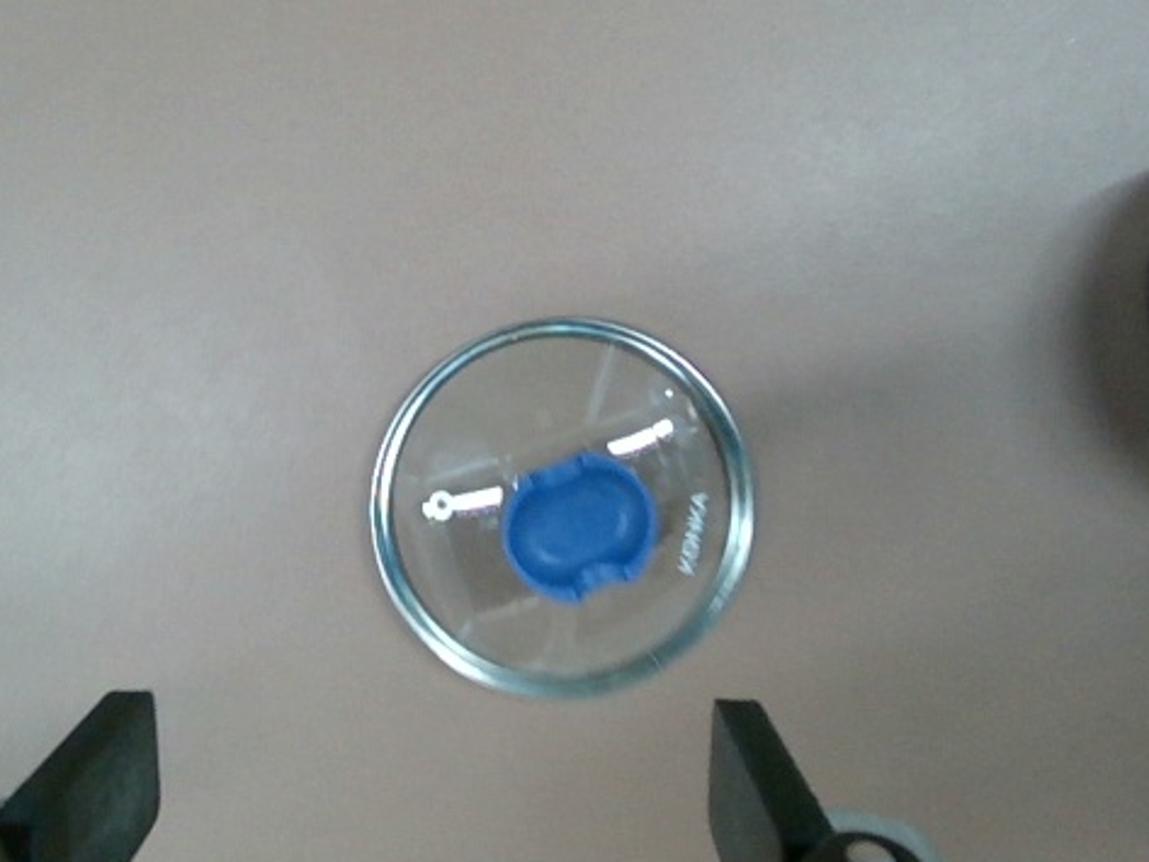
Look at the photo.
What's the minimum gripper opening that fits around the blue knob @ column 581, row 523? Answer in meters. 0.062 m.
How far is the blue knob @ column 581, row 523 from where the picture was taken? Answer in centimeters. 38.2 cm.
